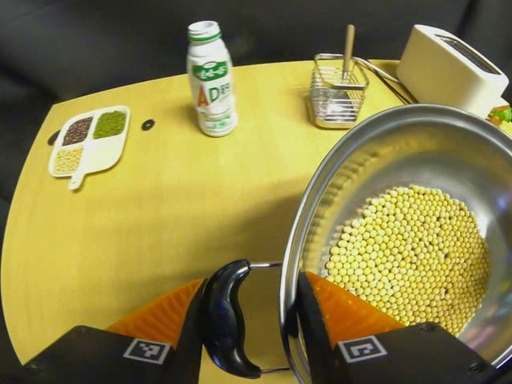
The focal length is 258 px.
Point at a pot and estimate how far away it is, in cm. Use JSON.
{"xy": [420, 191], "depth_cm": 20.8}
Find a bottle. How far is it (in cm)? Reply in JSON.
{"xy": [212, 79], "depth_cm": 32.4}
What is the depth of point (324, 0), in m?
0.499
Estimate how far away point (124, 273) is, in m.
0.284
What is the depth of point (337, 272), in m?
0.175
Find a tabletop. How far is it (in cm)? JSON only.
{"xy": [153, 207], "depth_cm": 34.7}
